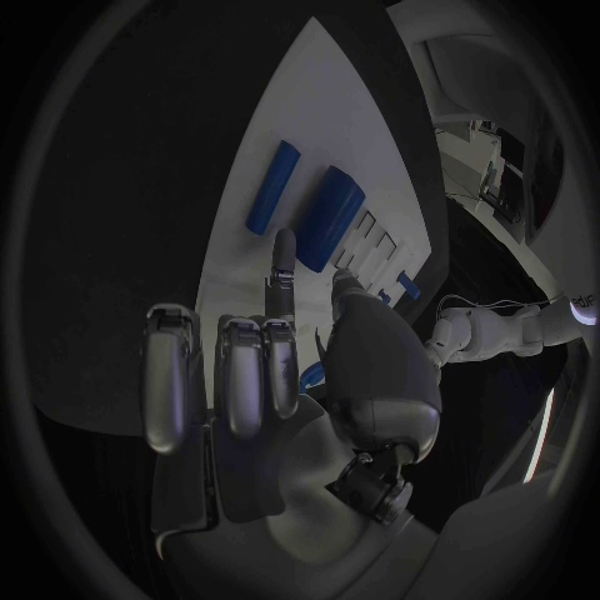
The thick cylinder at pixel (328, 216) is approximately 3.1 cm in width.
